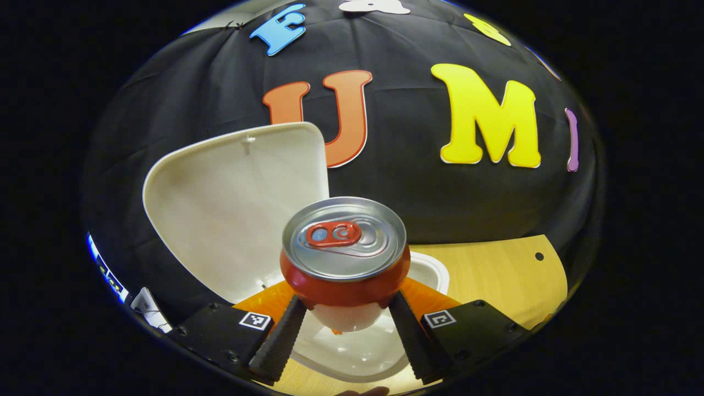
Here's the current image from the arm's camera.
So how far is the open bin near (x=429, y=275) from the pop can near (x=345, y=258)? -> 0.163 metres
So how far is the surface at (x=359, y=216) from the surface at (x=392, y=177)? -> 0.337 metres
So how far is the surface at (x=267, y=224) from the surface at (x=228, y=201)? -> 0.052 metres
So how far is the surface at (x=419, y=254) from the surface at (x=443, y=205)? -> 0.271 metres
